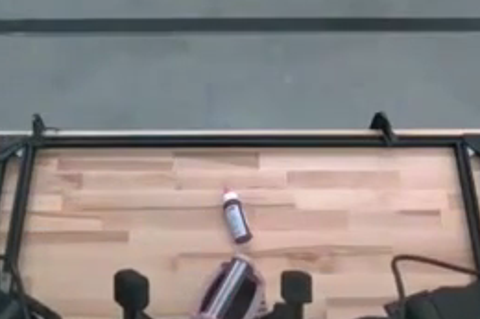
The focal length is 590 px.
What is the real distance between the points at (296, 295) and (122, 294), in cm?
20.5
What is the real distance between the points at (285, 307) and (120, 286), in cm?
19.8
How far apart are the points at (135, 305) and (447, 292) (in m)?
0.354
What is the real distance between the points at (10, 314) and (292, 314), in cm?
31.8
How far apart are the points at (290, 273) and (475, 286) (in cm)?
20.7
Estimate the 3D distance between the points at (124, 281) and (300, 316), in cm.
21.5
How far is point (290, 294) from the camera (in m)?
0.699
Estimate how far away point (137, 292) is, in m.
0.676
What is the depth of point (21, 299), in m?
0.643
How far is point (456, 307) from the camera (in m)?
0.651
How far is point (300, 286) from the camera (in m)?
0.703
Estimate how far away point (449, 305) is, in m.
0.653
